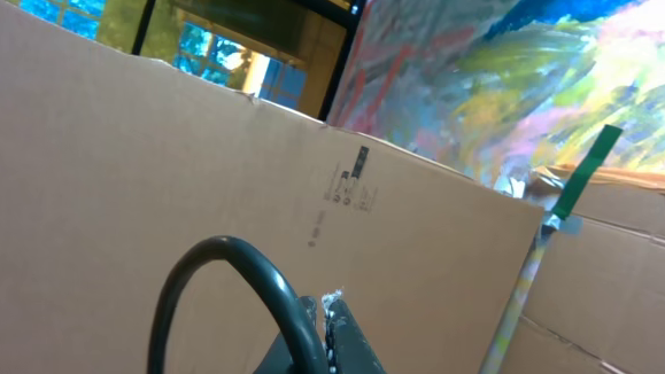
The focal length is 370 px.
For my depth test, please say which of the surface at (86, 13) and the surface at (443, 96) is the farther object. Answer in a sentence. In this photo, of the surface at (86, 13) and the surface at (443, 96), the more distant one is the surface at (86, 13).
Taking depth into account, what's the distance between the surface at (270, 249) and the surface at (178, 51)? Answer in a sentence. From the surface at (270, 249) to the surface at (178, 51) it is 2.43 m.
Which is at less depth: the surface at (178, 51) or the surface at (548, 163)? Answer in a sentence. Out of the surface at (178, 51) and the surface at (548, 163), closest to the camera is the surface at (548, 163).
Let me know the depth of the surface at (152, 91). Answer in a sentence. From the lens, the surface at (152, 91) is about 0.56 m away.
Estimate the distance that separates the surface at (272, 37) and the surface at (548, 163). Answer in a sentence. The vector from the surface at (272, 37) to the surface at (548, 163) has a length of 2.35 m.
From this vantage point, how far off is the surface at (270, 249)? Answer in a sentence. Judging by eye, the surface at (270, 249) is 0.70 m from the camera.
